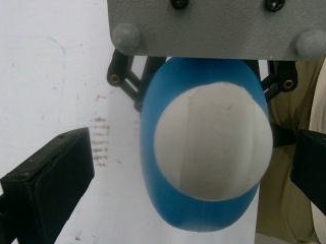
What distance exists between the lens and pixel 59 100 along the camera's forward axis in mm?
335

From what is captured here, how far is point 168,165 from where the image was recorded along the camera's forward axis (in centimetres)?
6.7

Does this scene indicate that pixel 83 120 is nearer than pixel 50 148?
No

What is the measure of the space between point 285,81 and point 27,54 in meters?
0.358

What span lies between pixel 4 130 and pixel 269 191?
458 millimetres

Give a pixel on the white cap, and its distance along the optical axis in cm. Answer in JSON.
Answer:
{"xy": [213, 142], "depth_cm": 6.1}

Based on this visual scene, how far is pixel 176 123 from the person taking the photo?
6.3 centimetres

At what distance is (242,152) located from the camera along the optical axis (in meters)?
0.061

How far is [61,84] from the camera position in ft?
1.097

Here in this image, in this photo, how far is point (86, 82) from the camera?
33.1 cm

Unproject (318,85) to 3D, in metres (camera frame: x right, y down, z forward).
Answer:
(0.266, -0.062, 0.368)

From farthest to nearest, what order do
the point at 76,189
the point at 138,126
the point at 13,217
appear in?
the point at 138,126 → the point at 76,189 → the point at 13,217

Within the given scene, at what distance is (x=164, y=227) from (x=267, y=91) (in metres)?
0.262

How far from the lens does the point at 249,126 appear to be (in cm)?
6.0

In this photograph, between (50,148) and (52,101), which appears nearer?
(50,148)

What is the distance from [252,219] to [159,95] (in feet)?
0.980

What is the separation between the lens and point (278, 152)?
1.413ft

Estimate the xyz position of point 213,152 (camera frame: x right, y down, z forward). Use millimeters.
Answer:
(14, 9, 62)
